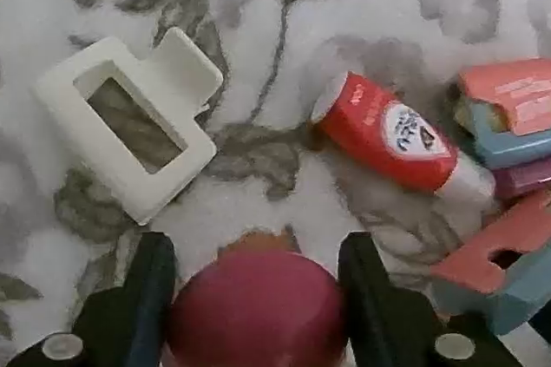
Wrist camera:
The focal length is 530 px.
### After turning the image a quarter turn counterclockwise, would the red tube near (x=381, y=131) sit above or below the white clip? Format: JSON
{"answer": "above"}

### If the arm was aimed at the white clip but stopped at the red tube, on which side of its target did it miss, left or right? Format: JSON
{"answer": "right"}

